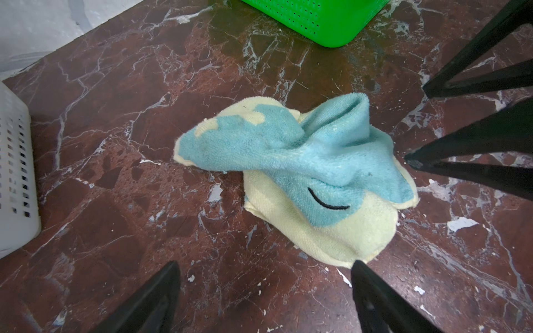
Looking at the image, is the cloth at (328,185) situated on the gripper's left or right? Right
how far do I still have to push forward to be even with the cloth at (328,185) 0.051 metres
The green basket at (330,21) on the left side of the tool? No
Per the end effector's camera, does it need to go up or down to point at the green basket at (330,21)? Up
